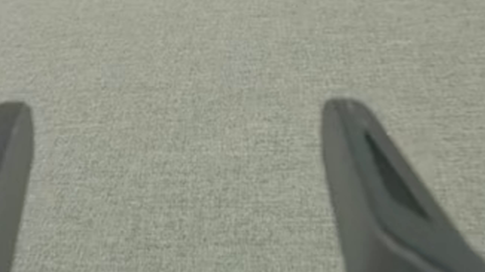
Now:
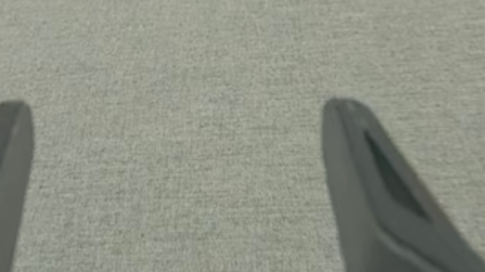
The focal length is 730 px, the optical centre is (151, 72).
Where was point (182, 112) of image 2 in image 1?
[238, 129]
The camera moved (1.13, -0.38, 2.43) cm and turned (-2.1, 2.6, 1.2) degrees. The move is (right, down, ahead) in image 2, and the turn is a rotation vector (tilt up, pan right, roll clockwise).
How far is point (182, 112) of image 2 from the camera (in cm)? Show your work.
Match in image 1: (238, 129)
Lens distortion: small
With the camera's turn undone = (238, 129) rotated by (2.1, -2.6, -1.2) degrees = (205, 100)
Parallax in x = 205 - 182 = 23 px
Pixels from centre = 205 - 151 = 54 px
Depth = (focal length * move right - pixels from centre * move ahead) / parallax = (730 * 1.13 - 54 * 2.43) / 23 = (824.9 - 131.22) / 23 = 693.68 / 23 = 30.2 cm
